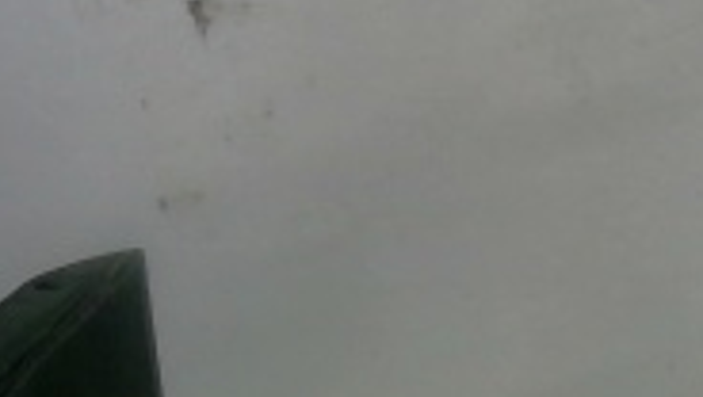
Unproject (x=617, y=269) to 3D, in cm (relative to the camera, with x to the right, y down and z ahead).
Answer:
(6.0, 1.6, 18.3)

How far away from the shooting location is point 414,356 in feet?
0.63

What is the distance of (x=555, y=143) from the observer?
179 millimetres

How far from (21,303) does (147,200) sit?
0.10 meters

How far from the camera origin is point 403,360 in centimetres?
19.2

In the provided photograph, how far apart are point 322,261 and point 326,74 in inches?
1.65

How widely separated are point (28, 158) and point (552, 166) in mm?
116

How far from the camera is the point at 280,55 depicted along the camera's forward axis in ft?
0.60

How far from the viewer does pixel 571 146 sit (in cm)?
17.9

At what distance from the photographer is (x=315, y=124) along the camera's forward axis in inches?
7.26

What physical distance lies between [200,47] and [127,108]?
21 millimetres

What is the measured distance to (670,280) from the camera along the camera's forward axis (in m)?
0.18

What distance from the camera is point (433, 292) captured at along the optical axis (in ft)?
0.62

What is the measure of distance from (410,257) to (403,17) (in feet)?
0.17

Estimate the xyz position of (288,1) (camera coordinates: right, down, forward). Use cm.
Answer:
(-1.3, -4.2, 18.1)

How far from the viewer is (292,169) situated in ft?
0.61

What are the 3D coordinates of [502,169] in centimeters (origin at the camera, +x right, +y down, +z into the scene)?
(3.4, -0.6, 18.2)

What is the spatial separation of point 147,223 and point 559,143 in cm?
9.4
